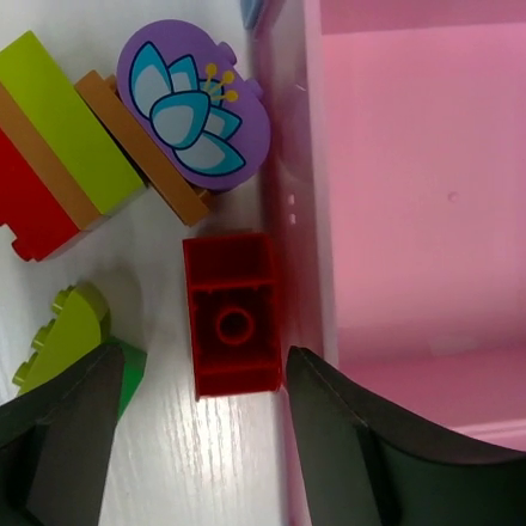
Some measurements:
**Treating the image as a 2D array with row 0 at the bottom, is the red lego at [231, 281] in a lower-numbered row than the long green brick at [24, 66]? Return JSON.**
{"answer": "yes"}

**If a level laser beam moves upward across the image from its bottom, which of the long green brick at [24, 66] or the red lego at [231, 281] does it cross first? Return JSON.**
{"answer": "the red lego"}

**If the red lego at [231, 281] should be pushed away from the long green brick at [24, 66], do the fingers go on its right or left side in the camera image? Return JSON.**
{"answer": "left"}

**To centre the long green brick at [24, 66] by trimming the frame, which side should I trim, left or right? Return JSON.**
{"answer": "right"}

